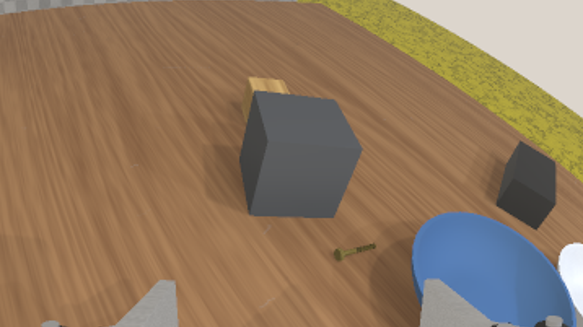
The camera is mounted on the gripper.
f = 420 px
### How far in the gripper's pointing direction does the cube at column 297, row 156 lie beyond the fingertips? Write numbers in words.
Nine centimetres

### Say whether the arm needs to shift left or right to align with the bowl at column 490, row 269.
Right

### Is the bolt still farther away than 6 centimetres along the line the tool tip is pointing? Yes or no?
Yes

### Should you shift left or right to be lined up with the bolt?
Right

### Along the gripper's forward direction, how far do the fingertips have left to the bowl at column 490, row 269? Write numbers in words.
Ten centimetres

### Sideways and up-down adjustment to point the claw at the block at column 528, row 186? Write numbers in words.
Nineteen centimetres to the right; two centimetres up

